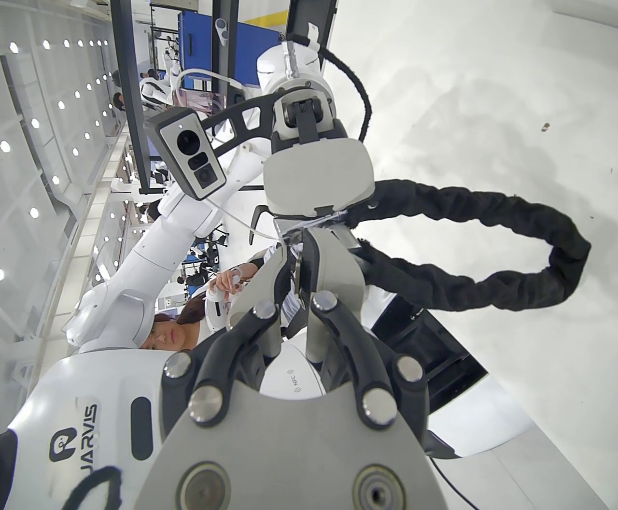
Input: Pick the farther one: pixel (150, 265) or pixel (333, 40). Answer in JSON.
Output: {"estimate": "pixel (333, 40)"}
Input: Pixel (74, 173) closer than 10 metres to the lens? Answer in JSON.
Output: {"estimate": true}
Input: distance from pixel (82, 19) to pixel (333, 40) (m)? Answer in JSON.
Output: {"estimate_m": 7.69}
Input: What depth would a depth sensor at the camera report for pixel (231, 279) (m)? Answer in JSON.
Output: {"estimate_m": 0.93}
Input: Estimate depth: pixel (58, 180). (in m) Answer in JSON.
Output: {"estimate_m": 4.67}
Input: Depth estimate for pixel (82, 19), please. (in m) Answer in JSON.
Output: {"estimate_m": 4.36}
